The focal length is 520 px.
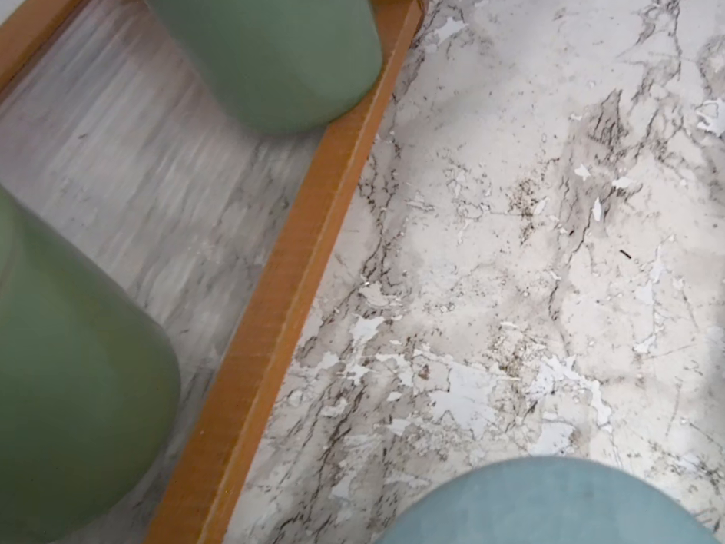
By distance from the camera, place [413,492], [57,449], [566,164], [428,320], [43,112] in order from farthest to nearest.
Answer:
[43,112] > [566,164] > [428,320] > [413,492] > [57,449]

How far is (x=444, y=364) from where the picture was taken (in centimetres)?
19.4

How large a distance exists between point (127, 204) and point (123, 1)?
0.13 metres

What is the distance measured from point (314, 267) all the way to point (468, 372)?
67 mm

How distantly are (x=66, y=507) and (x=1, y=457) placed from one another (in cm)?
2.6

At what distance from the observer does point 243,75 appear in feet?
0.69

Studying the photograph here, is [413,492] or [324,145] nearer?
[413,492]

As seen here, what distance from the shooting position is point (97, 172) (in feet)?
0.91

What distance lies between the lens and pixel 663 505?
0.259ft

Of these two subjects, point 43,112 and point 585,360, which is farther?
point 43,112

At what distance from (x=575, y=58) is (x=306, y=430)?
0.23 m

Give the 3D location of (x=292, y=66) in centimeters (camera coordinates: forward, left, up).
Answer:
(20.7, 2.2, 6.9)

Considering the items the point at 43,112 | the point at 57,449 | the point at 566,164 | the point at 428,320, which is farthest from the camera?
the point at 43,112

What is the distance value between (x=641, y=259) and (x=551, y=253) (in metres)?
0.04

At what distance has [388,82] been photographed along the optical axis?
0.817 ft

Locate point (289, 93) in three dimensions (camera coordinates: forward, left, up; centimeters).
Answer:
(21.4, 2.4, 6.3)

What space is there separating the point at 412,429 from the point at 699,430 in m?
0.10

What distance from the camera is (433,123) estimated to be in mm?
261

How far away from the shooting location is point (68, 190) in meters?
0.27

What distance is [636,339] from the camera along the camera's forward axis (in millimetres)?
181

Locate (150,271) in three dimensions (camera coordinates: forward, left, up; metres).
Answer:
(0.242, 0.079, -0.001)

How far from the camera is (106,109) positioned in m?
0.30
